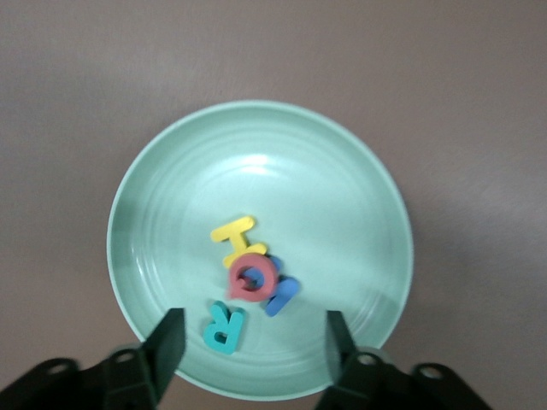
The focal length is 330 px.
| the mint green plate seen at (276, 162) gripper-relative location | 0.4 inches to the right / 3.5 inches up / 2.7 inches forward |
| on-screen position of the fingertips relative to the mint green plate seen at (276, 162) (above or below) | below |
